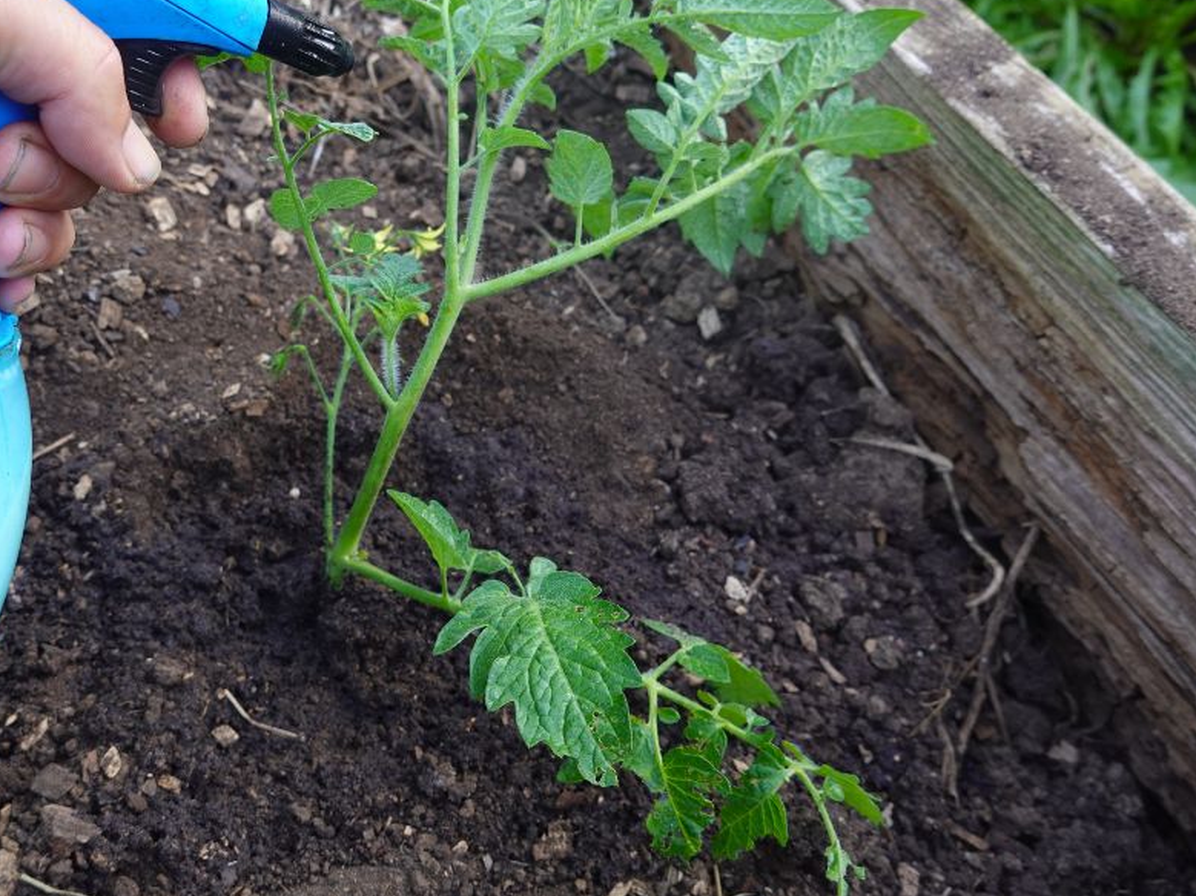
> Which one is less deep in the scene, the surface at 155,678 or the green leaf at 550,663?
green leaf at 550,663
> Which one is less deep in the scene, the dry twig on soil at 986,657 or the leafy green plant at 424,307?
leafy green plant
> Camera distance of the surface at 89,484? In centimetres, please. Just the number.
67.1
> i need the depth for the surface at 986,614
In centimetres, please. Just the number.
70.1
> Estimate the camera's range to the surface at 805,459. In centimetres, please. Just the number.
73.4
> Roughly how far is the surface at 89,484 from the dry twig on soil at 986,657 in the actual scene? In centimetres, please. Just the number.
35.3
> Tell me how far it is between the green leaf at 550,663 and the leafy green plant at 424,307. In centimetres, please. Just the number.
12.7
